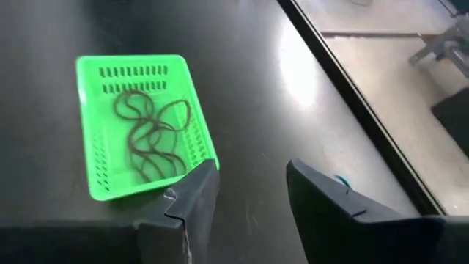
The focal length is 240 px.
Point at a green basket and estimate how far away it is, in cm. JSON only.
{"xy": [155, 74], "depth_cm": 29.2}
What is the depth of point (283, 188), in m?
0.330
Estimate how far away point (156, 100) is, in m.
0.310
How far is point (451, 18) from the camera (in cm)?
361.7
